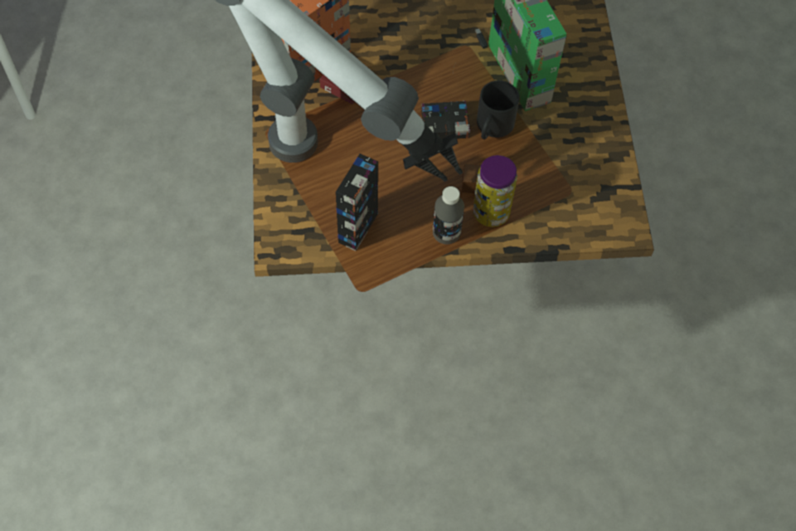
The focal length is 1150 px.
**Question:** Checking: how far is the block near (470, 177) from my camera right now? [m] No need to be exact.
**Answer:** The depth of the block near (470, 177) is 2.2 metres.

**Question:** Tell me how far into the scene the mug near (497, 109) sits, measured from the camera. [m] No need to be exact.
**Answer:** Measured from the camera, the mug near (497, 109) is 2.4 metres away.

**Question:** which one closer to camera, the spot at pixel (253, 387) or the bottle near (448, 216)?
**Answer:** Out of the spot at pixel (253, 387) and the bottle near (448, 216), closest to the camera is the bottle near (448, 216).

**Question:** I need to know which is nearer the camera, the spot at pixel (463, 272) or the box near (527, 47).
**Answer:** The nearer to the camera, of the spot at pixel (463, 272) and the box near (527, 47), is the box near (527, 47).

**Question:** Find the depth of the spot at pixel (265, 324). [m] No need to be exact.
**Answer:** From where the picture was taken, the spot at pixel (265, 324) is about 3.0 metres away.

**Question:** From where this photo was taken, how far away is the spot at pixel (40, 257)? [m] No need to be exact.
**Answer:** The spot at pixel (40, 257) has a depth from the camera of 3.1 metres.

